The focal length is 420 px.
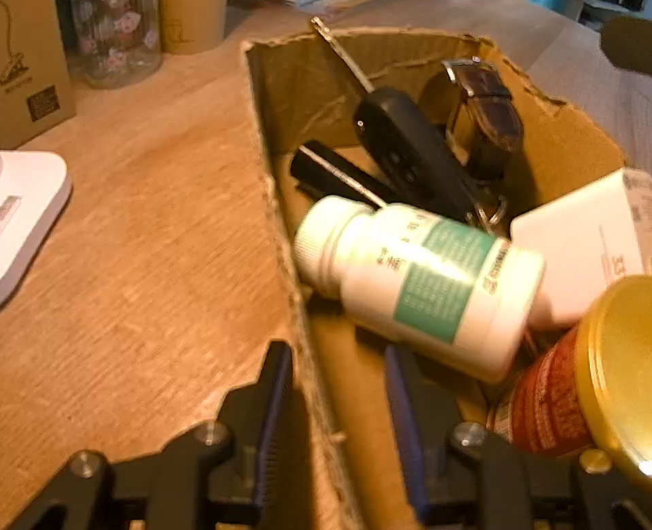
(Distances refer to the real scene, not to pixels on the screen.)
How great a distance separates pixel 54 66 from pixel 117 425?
0.21m

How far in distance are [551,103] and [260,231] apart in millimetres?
138

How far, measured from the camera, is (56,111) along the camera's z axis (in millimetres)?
215

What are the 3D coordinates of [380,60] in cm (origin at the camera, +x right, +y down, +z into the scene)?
(2.6, -9.8, 18.2)

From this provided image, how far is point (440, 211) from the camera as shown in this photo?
15.2cm

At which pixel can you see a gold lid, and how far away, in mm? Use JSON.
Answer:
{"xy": [631, 391], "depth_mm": 70}

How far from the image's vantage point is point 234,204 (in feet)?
0.61

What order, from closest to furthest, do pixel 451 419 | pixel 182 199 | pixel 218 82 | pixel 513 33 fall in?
pixel 451 419 → pixel 182 199 → pixel 218 82 → pixel 513 33

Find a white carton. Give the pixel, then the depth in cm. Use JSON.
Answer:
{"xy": [597, 234], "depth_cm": 11.3}

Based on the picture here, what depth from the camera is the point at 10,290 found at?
0.457 ft

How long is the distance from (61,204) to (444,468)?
19.3 cm

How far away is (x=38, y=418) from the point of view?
11.4cm

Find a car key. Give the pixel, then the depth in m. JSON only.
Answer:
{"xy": [406, 145], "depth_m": 0.152}

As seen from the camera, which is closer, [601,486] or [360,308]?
[601,486]

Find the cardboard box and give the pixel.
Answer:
(311, 370)

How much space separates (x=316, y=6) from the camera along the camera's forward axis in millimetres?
372

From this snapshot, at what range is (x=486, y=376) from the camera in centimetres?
11.4

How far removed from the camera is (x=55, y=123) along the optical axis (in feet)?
0.72

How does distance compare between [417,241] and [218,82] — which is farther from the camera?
[218,82]

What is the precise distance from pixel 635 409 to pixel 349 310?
0.09 m

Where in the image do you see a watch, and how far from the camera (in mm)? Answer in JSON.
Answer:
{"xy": [481, 111], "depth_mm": 143}

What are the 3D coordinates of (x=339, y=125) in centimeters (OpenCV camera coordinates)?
(0.7, -7.0, 20.3)

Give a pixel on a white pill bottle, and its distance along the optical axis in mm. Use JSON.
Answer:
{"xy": [427, 282], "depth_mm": 117}
